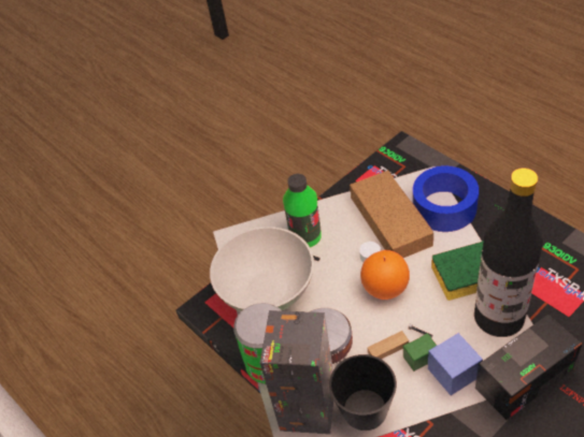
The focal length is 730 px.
Question: Find the depth of the box at (298, 370). Use a full sentence.
Answer: The box at (298, 370) sits 87.8 centimeters from the camera.

Question: Find the depth of the bowl at (262, 268). Use a full sentence.
Answer: The bowl at (262, 268) sits 120.3 centimeters from the camera.

Question: Find the depth of the bottle at (302, 209). Use a full sentence.
Answer: The bottle at (302, 209) sits 115.7 centimeters from the camera.

